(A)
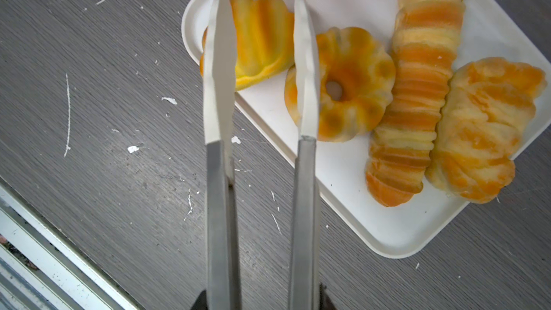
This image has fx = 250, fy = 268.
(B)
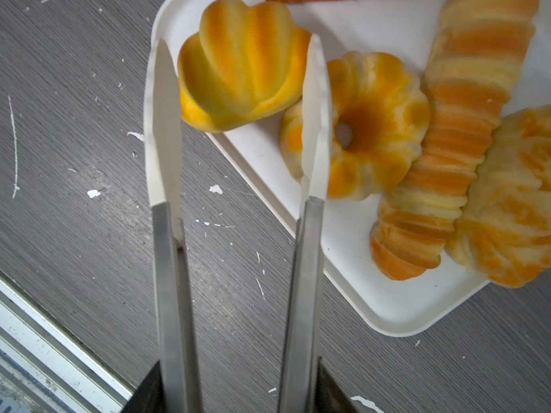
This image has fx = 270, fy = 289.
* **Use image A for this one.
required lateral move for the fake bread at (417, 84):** right
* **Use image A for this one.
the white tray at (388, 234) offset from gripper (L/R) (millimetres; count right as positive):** +126
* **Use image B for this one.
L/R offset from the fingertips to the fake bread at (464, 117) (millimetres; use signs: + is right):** +144
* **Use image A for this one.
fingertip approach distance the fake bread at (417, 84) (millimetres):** 150
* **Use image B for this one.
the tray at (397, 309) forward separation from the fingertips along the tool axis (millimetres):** 108
